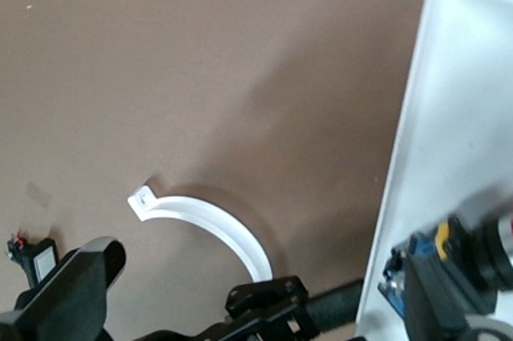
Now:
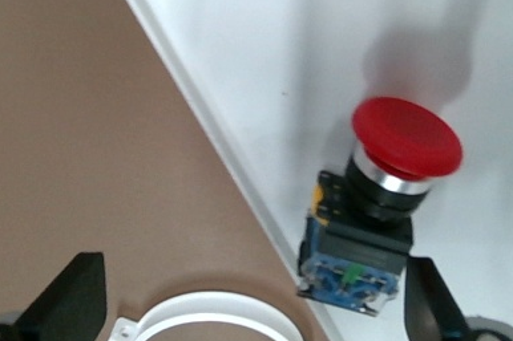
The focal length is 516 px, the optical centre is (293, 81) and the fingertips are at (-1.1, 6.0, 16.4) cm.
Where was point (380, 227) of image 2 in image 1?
[480, 286]
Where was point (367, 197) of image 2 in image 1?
[491, 259]
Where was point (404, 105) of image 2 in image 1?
out of view
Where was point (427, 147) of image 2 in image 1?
out of view
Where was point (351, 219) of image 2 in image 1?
[463, 266]
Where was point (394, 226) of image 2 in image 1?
[489, 290]
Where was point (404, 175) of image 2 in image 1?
out of view
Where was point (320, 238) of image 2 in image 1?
[426, 263]
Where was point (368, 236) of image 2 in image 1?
[466, 286]
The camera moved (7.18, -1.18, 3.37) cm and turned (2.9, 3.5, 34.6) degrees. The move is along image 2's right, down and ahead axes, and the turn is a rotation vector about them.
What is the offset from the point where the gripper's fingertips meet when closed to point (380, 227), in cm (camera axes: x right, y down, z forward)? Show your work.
In image 1: (480, 286)
Lens distortion: small
Corrected for the turn = (480, 286) rotated by (-2.9, -3.5, -34.6) degrees = (538, 176)
Disparity in x = 538 - 380 = 158 px
Pixels from centre = 538 - 293 = 245 px
Depth = (focal length * move right - pixels from centre * move ahead) / disparity = (516 * 7.18 - 245 * 3.37) / 158 = (3704.88 - 825.65) / 158 = 2879.23 / 158 = 18.2 cm
Right of the camera = (x - centre x) * depth / focal length = (380 - 293) * 18.2 / 516 = 3.1 cm
Down from the camera = (y - centre y) * depth / focal length = (227 - 81) * 18.2 / 516 = 5.1 cm
From the fingertips = (right, down, depth) - fingertips = (3.1, 5.1, 18.2) - (-1.1, 6.0, 16.4) = (4.2, -0.9, 1.8) cm
Between the fingers? no
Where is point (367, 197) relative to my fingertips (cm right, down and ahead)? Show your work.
In image 1: (491, 259)
Lens distortion: small
Corrected for the turn = (491, 259) rotated by (-2.9, -3.5, -34.6) degrees = (531, 148)
Disparity in x = 531 - 367 = 164 px
Pixels from centre = 531 - 293 = 238 px
Depth = (focal length * move right - pixels from centre * move ahead) / disparity = (516 * 7.18 - 238 * 3.37) / 164 = (3704.88 - 802.06) / 164 = 2902.82 / 164 = 17.7 cm
Right of the camera = (x - centre x) * depth / focal length = (367 - 293) * 17.7 / 516 = 2.5 cm
Down from the camera = (y - centre y) * depth / focal length = (197 - 81) * 17.7 / 516 = 4.0 cm
From the fingertips = (right, down, depth) - fingertips = (2.5, 4.0, 17.7) - (-1.1, 6.0, 16.4) = (3.6, -2.0, 1.3) cm
Between the fingers? no
